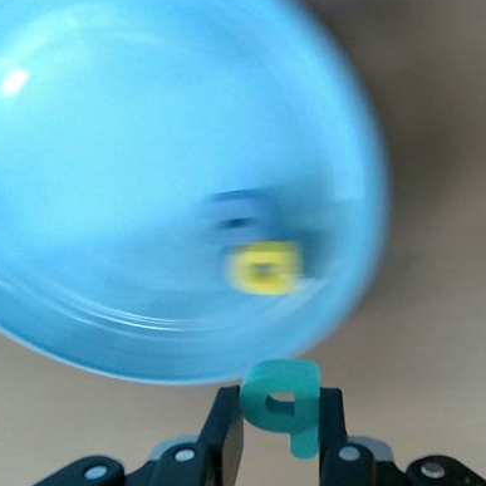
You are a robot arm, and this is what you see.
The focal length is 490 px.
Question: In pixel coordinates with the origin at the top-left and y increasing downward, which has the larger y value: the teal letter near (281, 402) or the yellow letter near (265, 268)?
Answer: the teal letter

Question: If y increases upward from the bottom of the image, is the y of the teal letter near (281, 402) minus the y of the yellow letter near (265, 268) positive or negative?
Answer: negative

